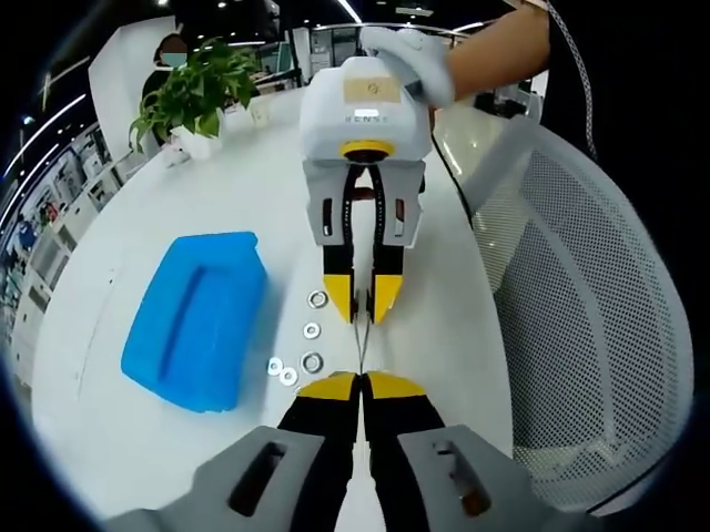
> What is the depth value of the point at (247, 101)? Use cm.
47.5 centimetres
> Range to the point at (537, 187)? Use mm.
214 millimetres
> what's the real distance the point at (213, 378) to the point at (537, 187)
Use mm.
376 millimetres
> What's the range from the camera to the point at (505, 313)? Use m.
0.244 metres
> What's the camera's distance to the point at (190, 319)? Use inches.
7.9 inches
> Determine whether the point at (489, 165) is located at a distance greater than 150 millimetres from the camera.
yes
